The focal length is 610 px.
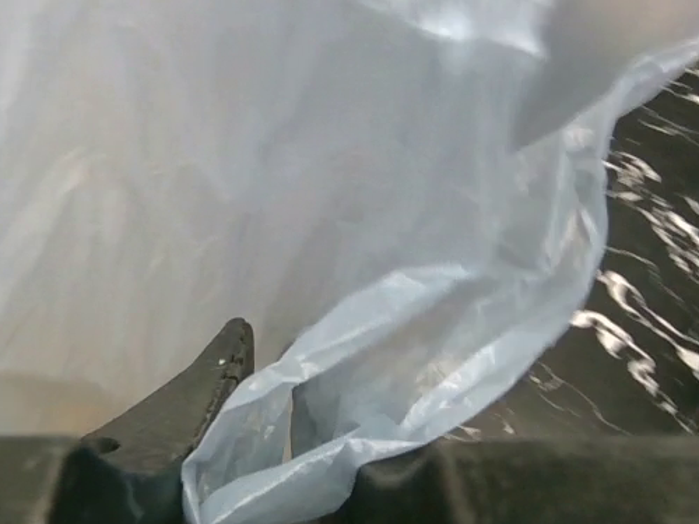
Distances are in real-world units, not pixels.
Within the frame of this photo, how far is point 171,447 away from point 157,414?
0.045 feet

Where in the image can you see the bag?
(190,173)

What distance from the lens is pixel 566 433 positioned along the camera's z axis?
45.0 cm

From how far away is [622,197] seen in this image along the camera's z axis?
54.4cm

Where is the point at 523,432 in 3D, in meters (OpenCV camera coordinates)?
(0.123, 0.122, 0.446)

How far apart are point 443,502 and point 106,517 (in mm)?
24

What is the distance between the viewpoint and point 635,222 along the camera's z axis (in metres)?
0.533

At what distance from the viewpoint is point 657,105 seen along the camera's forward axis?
59.1 cm

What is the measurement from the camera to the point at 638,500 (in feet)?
0.109

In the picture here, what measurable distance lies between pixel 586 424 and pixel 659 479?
1.507ft

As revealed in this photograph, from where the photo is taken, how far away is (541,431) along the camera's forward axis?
44.9 cm

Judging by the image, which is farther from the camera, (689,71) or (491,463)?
(689,71)

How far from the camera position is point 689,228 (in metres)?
0.536

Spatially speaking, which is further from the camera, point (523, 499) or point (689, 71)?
point (689, 71)

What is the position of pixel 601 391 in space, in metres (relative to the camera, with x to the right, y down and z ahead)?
(0.184, 0.096, 0.466)

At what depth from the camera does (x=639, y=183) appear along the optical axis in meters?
0.551

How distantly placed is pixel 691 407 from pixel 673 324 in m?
0.064
